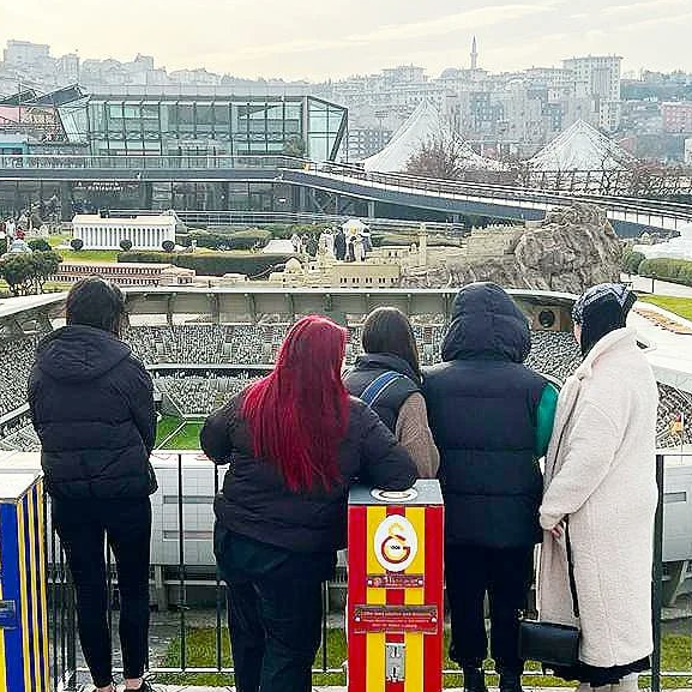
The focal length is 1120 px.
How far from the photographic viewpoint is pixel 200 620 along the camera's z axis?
32.2ft

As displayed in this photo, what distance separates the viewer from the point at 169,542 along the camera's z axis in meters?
9.56

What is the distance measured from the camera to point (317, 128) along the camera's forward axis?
67.2m

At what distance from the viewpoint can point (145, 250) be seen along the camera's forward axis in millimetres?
38955

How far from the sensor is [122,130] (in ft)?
211

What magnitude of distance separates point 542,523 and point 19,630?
186cm

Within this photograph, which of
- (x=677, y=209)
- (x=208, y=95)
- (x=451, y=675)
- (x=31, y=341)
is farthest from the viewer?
(x=208, y=95)

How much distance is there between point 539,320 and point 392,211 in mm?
36913

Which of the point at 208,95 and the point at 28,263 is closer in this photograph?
the point at 28,263

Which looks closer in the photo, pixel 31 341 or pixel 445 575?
pixel 445 575

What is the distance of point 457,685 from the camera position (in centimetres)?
551

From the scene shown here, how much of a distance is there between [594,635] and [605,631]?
0.14 feet

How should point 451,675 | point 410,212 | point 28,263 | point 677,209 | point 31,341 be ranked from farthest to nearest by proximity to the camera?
point 410,212 → point 677,209 → point 28,263 → point 31,341 → point 451,675

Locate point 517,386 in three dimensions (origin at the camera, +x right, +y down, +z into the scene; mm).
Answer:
(617, 147, 4059)

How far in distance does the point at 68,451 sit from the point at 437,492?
53.2 inches

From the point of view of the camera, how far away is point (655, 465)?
4.26 m

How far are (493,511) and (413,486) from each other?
1.57 ft

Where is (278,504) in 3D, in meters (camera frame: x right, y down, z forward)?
(-0.22, 0.52, 3.72)

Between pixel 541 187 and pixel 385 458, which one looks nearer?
pixel 385 458

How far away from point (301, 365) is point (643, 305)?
16490mm

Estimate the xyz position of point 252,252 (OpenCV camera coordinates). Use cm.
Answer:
(-316, -316, 3797)

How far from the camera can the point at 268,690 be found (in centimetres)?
381

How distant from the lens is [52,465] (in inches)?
160
